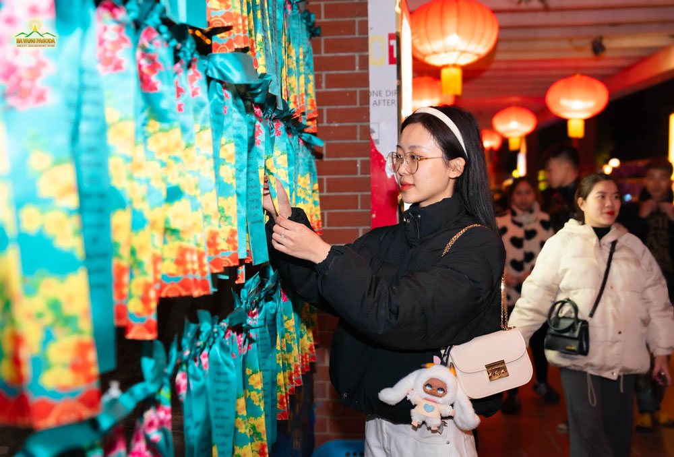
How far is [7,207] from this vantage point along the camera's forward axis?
27.8 inches

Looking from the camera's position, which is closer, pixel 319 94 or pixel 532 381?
pixel 319 94

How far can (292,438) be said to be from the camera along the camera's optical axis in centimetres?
229

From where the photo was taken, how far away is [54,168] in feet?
2.42

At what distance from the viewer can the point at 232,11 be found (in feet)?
4.22

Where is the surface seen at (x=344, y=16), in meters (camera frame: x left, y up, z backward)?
(-0.04, 1.17, -3.04)

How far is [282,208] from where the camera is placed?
6.16ft

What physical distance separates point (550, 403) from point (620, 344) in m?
2.13

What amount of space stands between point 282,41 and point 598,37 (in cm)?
554

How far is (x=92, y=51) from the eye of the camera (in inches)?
32.6

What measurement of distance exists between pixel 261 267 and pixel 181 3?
38.3 inches

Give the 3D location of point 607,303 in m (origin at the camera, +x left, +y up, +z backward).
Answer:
(-1.33, -0.37, -2.73)

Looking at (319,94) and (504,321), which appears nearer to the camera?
(504,321)

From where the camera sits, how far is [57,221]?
29.0 inches

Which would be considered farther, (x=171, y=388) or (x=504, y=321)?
(x=504, y=321)

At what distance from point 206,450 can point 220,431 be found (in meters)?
0.10

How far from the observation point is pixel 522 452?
11.9ft

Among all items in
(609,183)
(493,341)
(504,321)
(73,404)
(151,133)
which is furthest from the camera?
(609,183)

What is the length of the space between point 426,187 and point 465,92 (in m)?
7.64

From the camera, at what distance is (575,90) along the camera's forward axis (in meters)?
6.18

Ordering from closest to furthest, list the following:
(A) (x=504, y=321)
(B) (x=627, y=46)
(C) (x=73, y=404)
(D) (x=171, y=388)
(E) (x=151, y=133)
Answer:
1. (C) (x=73, y=404)
2. (E) (x=151, y=133)
3. (D) (x=171, y=388)
4. (A) (x=504, y=321)
5. (B) (x=627, y=46)

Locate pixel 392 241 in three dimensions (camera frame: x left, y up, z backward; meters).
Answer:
(-0.20, -0.05, -1.98)

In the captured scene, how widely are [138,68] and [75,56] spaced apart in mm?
208
